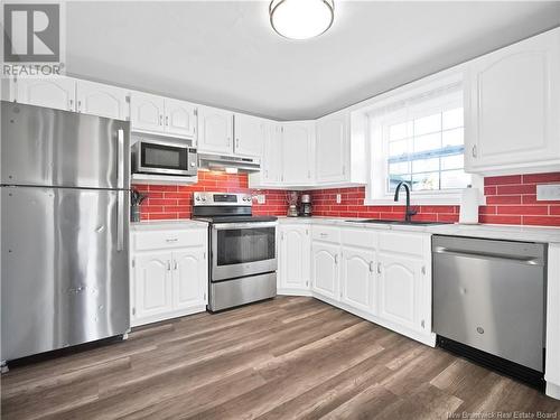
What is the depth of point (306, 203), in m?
3.86
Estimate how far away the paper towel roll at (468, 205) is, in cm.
221.3
